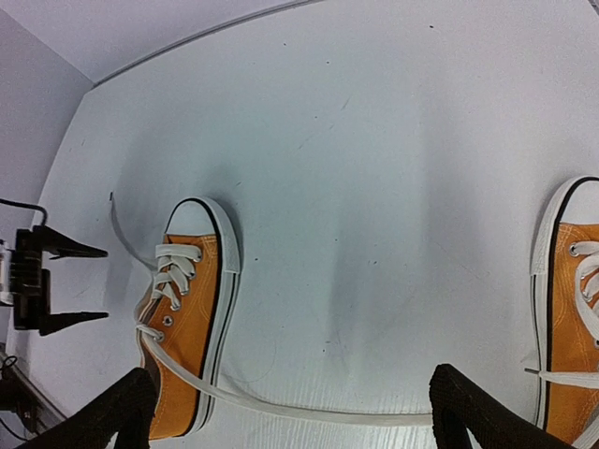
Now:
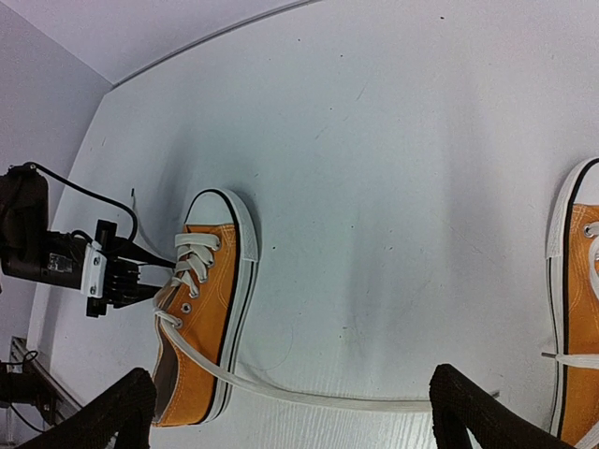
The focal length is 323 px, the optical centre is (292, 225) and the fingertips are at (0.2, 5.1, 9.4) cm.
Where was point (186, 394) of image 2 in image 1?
[170, 407]
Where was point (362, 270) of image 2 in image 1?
[345, 284]
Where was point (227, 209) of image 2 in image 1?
[209, 219]
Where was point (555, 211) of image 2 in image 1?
[541, 229]
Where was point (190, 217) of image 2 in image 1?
[171, 227]
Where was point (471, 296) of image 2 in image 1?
[454, 311]
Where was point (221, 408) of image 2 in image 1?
[204, 420]
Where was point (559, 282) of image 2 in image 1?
[543, 300]
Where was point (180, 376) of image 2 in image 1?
[162, 389]
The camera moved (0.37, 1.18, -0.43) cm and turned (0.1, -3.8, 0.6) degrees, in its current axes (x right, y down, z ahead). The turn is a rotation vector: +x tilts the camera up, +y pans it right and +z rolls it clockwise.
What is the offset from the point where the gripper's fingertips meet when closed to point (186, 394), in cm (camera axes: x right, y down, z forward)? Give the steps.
Match in image 1: (170, 407)
Lens distortion: too large to triangulate
Depth ≈ 25.1 cm
Right of the camera ≈ -9.5 cm
Down from the camera ≈ 15.1 cm
From the fingertips = (right, down, depth) - fingertips = (-9.5, 15.1, 25.1) - (0.2, 5.1, 9.4) = (-9.7, 10.0, 15.7) cm
Between the fingers? no
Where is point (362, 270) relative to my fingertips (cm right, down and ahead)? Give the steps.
Match in image 1: (345, 284)
Lens distortion: small
With the camera's turn undone = (345, 284) rotated by (-0.1, 3.8, -0.6) degrees = (368, 285)
Shift in y = 285 - 270 = 15 px
Pixels from centre = 285 - 225 = 60 px
Depth = (focal length * move down - pixels from centre * move ahead) / shift = (323 * 1.18 - 60 * (-0.43)) / 15 = (381.14 - (-25.8)) / 15 = 406.94 / 15 = 27.1 cm
Right of the camera = (x - centre x) * depth / focal length = (362 - 292) * 27.1 / 323 = 5.9 cm
Down from the camera = (y - centre y) * depth / focal length = (270 - 225) * 27.1 / 323 = 3.8 cm
From the fingertips = (right, down, depth) - fingertips = (5.9, 3.8, 27.1) - (0.2, 5.1, 9.4) = (5.7, -1.3, 17.7) cm
Between the fingers? no
